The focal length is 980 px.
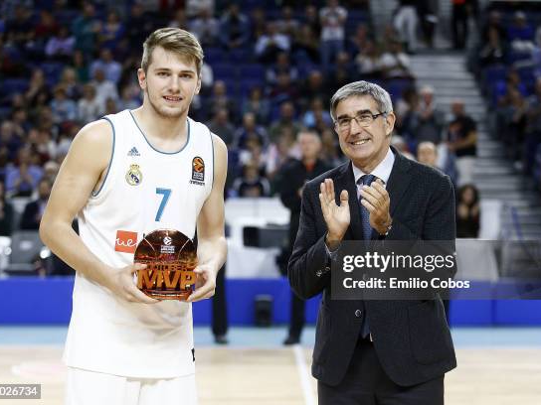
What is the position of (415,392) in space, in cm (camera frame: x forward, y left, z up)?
(302, -45, -59)

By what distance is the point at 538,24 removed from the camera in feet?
55.2

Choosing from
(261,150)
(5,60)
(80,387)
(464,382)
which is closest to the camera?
(80,387)

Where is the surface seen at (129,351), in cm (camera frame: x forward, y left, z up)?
(301, 43, -46)

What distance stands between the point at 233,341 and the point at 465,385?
262 centimetres

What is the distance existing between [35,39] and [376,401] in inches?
521

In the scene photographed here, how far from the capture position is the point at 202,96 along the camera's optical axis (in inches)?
547

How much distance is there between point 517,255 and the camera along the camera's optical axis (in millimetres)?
6163

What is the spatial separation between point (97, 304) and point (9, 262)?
7623 millimetres

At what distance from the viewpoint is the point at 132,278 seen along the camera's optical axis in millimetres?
2831

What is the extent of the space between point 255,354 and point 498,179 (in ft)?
22.7

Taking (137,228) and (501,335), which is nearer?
(137,228)

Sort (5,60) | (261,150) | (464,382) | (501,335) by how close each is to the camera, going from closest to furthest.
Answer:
1. (464,382)
2. (501,335)
3. (261,150)
4. (5,60)

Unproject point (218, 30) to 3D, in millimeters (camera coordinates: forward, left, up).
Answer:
(15271, 812, 2684)

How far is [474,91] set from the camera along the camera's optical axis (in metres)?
15.9

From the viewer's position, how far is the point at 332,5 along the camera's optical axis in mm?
15291

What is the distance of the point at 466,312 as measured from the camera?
395 inches

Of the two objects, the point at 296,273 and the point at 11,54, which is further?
the point at 11,54

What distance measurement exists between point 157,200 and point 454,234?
951 mm

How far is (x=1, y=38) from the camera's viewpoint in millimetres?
15158

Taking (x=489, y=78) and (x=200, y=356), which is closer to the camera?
(x=200, y=356)

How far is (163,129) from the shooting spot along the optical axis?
10.1 feet

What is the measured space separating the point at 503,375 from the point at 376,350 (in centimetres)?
459
